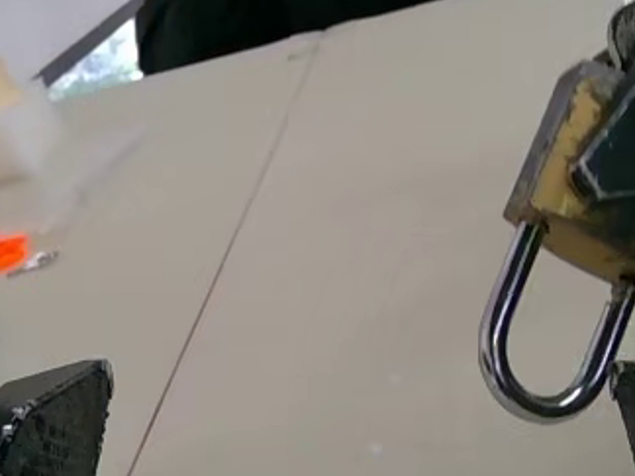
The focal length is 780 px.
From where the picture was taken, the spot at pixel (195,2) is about 88.0 centimetres away.
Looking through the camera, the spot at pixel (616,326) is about 11.6 centimetres away.
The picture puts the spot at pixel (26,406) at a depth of 7.3 centimetres.
